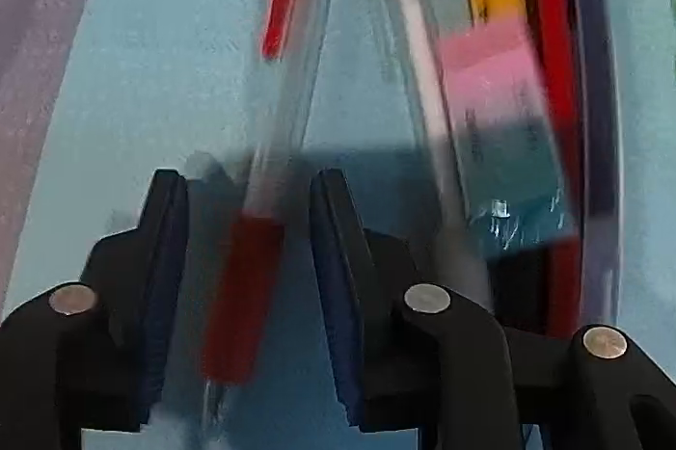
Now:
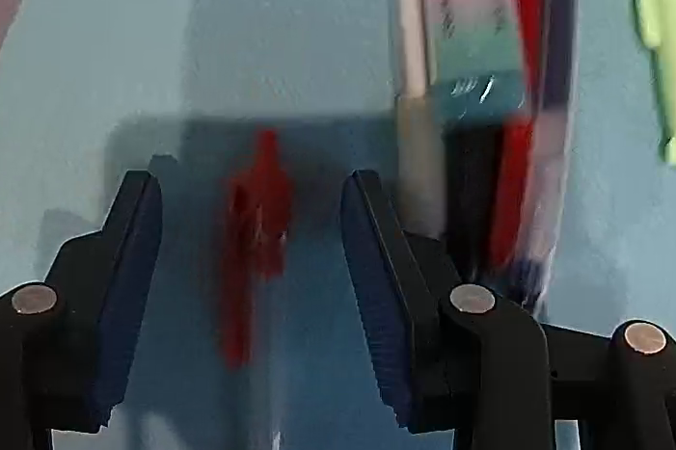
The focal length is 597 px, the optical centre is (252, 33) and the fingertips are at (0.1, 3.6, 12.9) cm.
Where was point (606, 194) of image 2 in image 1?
[668, 290]
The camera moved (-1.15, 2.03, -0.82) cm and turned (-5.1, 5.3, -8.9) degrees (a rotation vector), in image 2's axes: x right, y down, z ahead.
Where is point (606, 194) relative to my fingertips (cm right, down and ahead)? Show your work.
In image 1: (668, 290)
Lens distortion: too large to triangulate
Depth ≈ 12.2 cm
Right of the camera ≈ 8.6 cm
Down from the camera ≈ 3.9 cm
From the fingertips = (right, down, depth) − fingertips = (8.6, 3.9, 12.2) − (0.1, 3.6, 12.9) = (8.5, 0.3, -0.7) cm
Between the fingers? no
